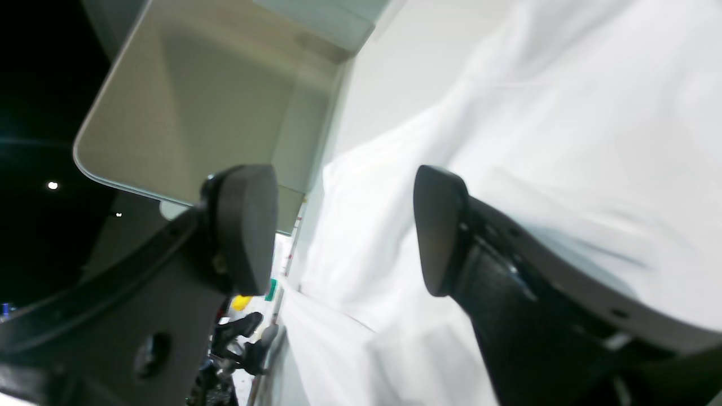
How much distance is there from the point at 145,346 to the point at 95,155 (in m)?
0.68

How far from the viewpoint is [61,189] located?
281.2 centimetres

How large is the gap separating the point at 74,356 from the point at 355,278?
26.5 cm

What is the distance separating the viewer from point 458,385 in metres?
0.16

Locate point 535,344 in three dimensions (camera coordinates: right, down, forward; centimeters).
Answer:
(3.5, 2.8, 6.2)

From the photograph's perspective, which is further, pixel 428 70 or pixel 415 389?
pixel 428 70

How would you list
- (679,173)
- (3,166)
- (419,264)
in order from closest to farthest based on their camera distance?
1. (679,173)
2. (419,264)
3. (3,166)

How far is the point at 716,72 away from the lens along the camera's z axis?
0.10 metres

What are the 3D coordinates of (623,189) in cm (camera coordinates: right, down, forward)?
(10.2, -0.6, 12.0)

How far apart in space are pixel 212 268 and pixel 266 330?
518 mm

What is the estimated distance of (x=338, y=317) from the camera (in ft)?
1.02

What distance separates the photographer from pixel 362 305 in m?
0.28

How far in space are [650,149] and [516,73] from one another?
0.09 metres

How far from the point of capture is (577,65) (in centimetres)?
15.3

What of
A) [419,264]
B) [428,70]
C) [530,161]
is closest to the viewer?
[530,161]

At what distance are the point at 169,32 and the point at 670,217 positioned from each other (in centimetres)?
82.2

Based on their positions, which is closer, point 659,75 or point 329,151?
point 659,75

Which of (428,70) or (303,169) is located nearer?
(428,70)

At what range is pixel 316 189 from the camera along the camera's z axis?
61.0 cm

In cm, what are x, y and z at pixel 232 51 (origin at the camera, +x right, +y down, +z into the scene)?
(-28.5, -33.7, 68.1)

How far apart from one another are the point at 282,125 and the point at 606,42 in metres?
0.63

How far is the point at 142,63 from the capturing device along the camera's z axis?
24.13 inches

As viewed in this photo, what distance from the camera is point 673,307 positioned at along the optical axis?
0.317 feet
